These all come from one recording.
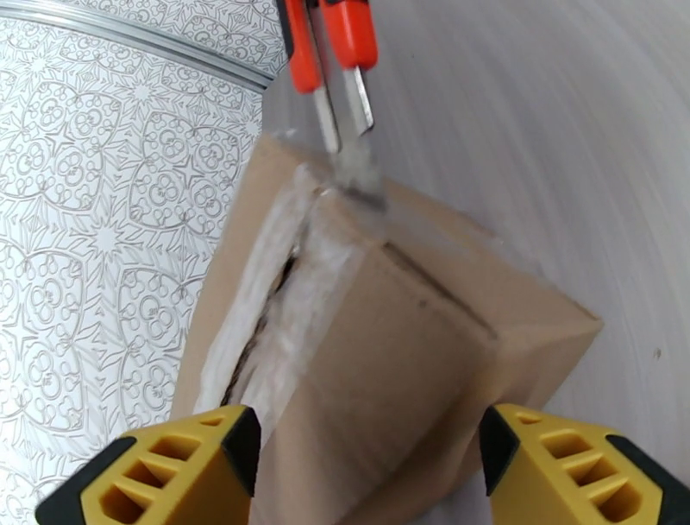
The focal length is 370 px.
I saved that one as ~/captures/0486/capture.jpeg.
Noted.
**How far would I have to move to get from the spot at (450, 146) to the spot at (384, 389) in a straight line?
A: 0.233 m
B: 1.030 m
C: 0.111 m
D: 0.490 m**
A

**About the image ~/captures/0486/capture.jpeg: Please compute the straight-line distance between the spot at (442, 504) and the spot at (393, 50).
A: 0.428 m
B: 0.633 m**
A

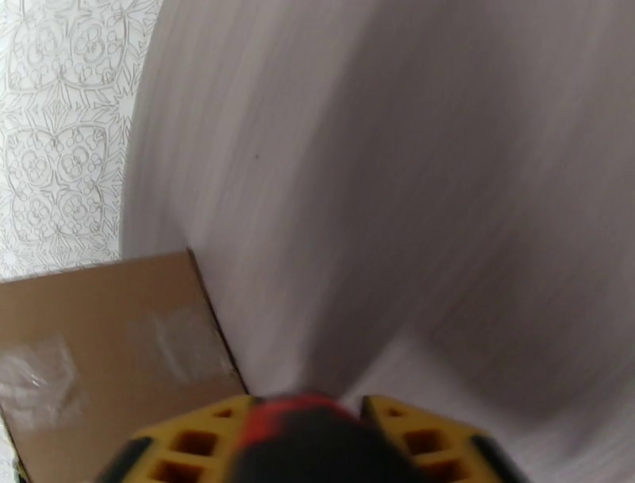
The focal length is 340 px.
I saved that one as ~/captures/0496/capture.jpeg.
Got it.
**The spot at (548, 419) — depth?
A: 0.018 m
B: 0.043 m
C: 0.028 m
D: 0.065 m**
D

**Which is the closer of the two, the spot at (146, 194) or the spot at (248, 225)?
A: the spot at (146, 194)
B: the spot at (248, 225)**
B

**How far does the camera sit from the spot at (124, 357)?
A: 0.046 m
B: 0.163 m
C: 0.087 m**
B

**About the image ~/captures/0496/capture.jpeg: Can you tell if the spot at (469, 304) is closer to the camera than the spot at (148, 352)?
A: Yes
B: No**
A

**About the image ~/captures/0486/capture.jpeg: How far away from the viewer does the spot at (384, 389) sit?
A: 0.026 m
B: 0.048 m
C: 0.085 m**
C

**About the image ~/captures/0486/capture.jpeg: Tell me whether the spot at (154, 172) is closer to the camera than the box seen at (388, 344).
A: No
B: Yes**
A

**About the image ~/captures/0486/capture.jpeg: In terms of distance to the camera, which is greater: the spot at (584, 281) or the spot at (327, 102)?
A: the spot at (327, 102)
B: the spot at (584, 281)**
B

